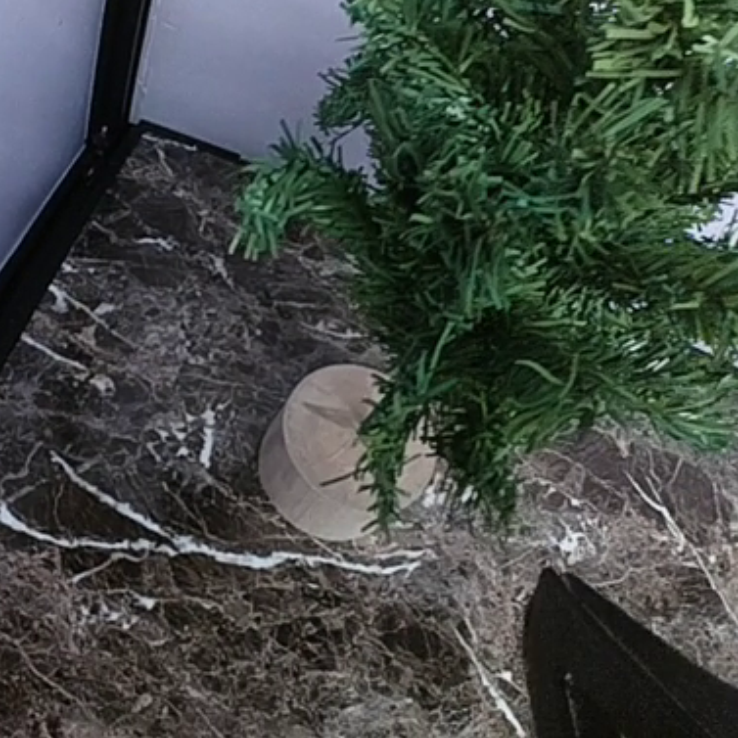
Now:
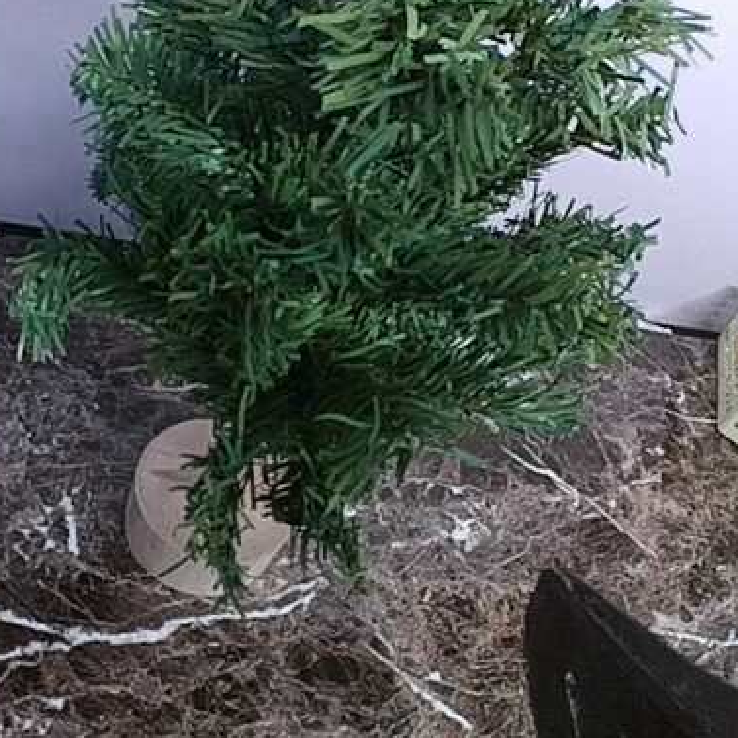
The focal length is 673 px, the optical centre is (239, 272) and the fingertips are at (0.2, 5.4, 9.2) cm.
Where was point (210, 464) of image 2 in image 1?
[399, 388]
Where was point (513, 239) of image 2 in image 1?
[711, 251]
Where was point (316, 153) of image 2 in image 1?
[575, 113]
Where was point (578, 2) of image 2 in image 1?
out of view
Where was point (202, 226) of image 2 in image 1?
[455, 157]
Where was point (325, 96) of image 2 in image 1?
[596, 62]
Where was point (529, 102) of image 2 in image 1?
out of view
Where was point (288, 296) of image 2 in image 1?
[516, 243]
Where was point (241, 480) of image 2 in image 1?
[417, 414]
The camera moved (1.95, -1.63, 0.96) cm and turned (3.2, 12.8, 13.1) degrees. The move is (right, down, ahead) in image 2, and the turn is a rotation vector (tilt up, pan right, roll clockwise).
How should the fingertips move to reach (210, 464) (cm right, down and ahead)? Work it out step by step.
In image 1: (399, 388)
Lens distortion: too large to triangulate
Depth by eye ≈ 19.0 cm
Right of the camera ≈ -0.9 cm
Down from the camera ≈ 5.6 cm
From the fingertips = (right, down, depth) - fingertips = (-0.9, 5.6, 19.0) - (0.2, 5.4, 9.2) = (-1.1, 0.2, 9.8) cm
Between the fingers? no
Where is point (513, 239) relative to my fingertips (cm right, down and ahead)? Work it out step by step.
In image 1: (711, 251)
Lens distortion: too large to triangulate
Depth by eye ≈ 18.0 cm
Right of the camera ≈ 7.8 cm
Down from the camera ≈ -0.9 cm
From the fingertips = (right, down, depth) - fingertips = (7.8, -0.9, 18.0) - (0.2, 5.4, 9.2) = (7.6, -6.3, 8.8) cm
Between the fingers? no
